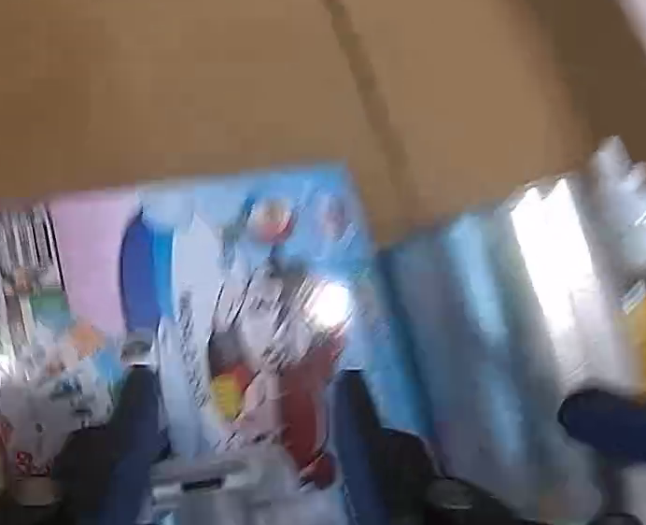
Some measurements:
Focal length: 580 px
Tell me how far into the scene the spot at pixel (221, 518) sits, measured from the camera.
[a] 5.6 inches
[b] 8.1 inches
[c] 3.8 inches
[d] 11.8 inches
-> [a]
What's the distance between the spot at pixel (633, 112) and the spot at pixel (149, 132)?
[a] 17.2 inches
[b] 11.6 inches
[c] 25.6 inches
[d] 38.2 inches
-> [b]
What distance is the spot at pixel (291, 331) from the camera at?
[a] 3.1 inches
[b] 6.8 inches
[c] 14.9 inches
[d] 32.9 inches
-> [b]
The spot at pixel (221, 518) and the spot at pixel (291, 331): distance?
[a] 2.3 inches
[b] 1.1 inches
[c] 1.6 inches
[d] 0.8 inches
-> [a]
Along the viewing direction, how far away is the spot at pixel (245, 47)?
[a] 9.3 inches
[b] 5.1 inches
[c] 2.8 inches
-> [a]
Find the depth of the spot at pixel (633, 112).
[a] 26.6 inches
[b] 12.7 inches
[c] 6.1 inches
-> [b]
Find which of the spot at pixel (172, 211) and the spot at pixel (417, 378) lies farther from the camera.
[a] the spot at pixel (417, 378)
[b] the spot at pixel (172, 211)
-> [a]
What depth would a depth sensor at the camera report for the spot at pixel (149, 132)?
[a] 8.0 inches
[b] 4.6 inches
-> [a]
